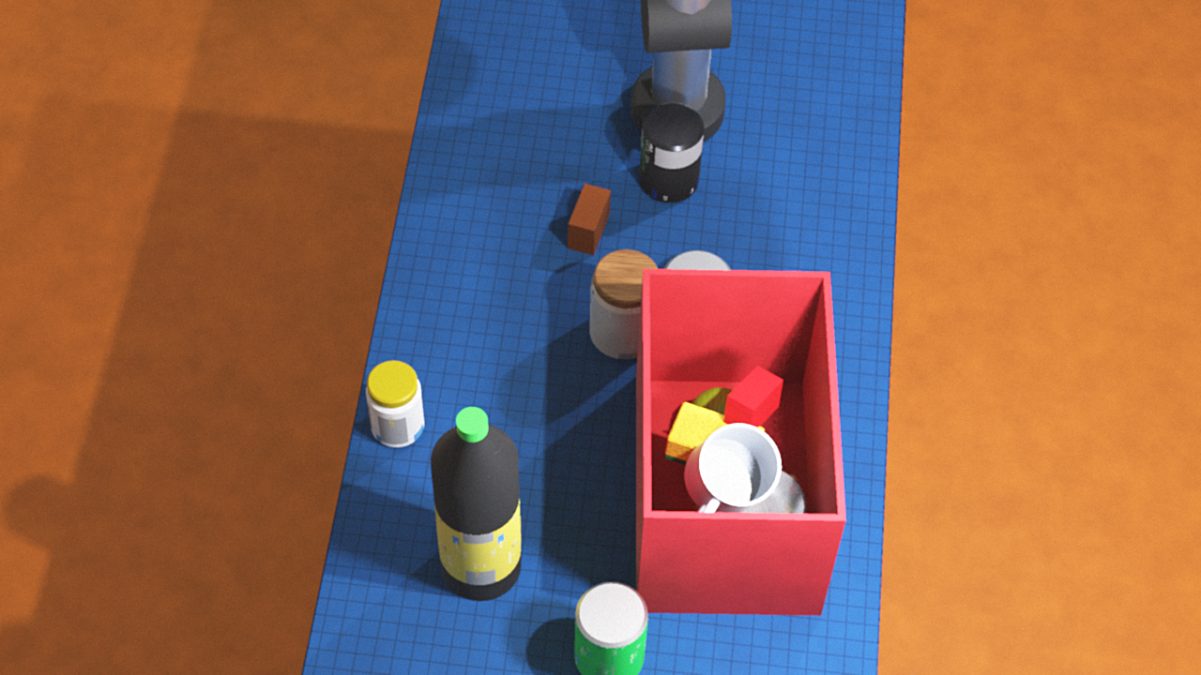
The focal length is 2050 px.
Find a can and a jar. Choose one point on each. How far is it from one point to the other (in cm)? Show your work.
Can: at (671, 152), depth ≈ 243.0 cm
Jar: at (617, 302), depth ≈ 229.6 cm
Offset in the image plane ≈ 19.1 cm
Depth offset = 243.0 - 229.6 = 13.4 cm
Straight-line distance = sqrt(offset in the image plane^2 + depth offset^2) = sqrt(19.1^2 + 13.4^2) = 23.3 cm
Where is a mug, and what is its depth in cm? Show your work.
Position in the image: (732, 470)
Edge pixels: (690, 495), (774, 444)
Span in the image = sqrt((774 - 690)^2 + (495 - 444)^2) = 98 px
Actual span ≈ 10.1 cm
Depth = focal length * actual span / span in the image = 2050 * 10.1 / 98 = 211.3 cm
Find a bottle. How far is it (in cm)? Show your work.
Position in the image: (477, 507)
Edge pixels: (434, 505), (519, 502)
Span in the image = sqrt((519 - 434)^2 + (505 - 502)^2) = 85 px
Actual span ≈ 8.5 cm
Depth = focal length * actual span / span in the image = 2050 * 8.5 / 85 = 205.0 cm
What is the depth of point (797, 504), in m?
2.20
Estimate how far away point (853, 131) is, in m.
2.58
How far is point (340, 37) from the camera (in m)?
3.67
